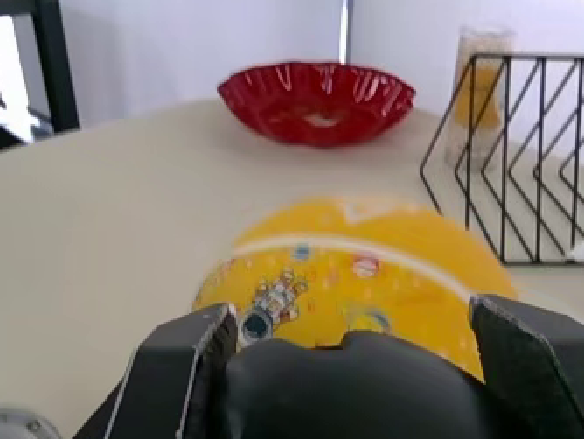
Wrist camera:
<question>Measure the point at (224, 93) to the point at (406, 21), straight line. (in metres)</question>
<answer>Close to 0.299m.</answer>
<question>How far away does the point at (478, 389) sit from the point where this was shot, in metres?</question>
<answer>Approximately 0.078m.</answer>
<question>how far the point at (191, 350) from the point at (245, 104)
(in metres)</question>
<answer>Roughly 0.784m in a straight line.</answer>
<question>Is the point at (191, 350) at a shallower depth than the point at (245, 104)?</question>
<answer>Yes.</answer>
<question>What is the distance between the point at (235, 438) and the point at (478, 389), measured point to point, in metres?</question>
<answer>Best guess: 0.029m.</answer>
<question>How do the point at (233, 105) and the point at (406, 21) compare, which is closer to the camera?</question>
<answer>The closer one is the point at (233, 105).</answer>
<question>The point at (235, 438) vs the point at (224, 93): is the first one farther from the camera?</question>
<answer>No.</answer>
